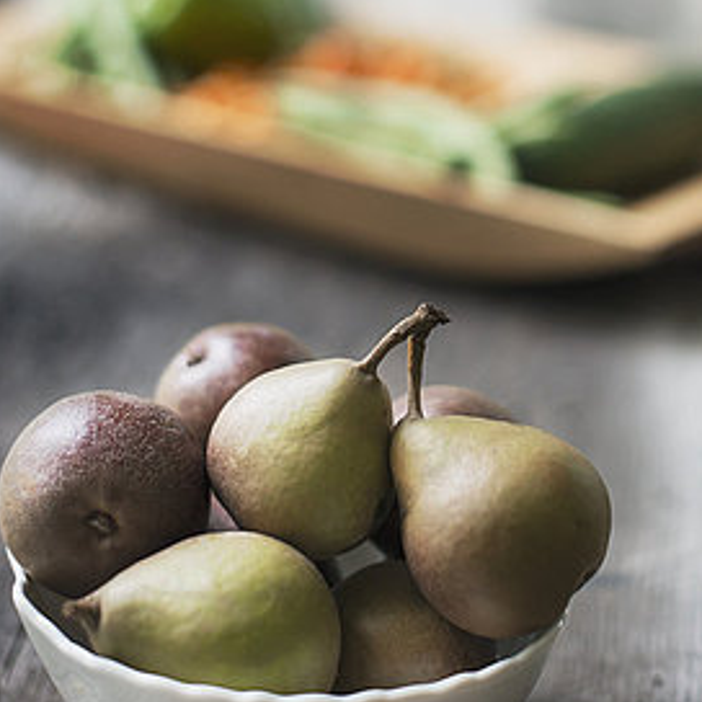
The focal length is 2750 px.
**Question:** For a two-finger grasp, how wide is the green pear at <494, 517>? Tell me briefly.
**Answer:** Somewhere near 6.2cm.

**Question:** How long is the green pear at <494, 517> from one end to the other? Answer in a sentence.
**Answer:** I'd put the green pear at <494, 517> at 9.3cm.

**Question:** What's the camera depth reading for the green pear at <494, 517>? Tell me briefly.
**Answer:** Close to 82.0cm.

